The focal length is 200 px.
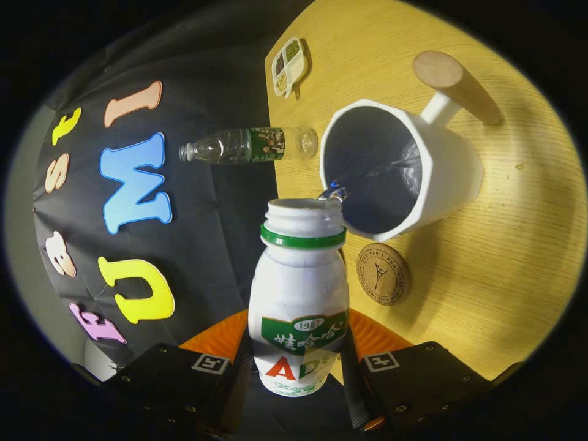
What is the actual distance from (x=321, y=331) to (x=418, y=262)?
15.6cm

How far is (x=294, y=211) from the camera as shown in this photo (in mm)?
84

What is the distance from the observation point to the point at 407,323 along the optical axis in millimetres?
202

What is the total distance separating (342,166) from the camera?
0.399 feet

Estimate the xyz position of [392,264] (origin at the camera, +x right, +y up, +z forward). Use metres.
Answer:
(0.116, -0.058, 0.211)

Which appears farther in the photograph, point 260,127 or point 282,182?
point 260,127

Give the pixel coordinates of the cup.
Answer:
[401, 168]

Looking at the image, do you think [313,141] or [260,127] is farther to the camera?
[260,127]

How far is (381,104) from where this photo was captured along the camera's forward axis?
0.220ft

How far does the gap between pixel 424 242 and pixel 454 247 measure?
0.119 feet

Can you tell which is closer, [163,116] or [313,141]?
[313,141]

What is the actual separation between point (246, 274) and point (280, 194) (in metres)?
0.332

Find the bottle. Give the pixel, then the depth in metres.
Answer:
(299, 306), 0.083 metres

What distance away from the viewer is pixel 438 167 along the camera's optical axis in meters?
0.061

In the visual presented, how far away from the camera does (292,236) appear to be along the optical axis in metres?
0.084

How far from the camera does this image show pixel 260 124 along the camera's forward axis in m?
0.600

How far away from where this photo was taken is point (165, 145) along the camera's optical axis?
20.55 inches

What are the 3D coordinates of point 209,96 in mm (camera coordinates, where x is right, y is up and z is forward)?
(-302, 509, 536)

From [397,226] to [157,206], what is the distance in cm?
66.9
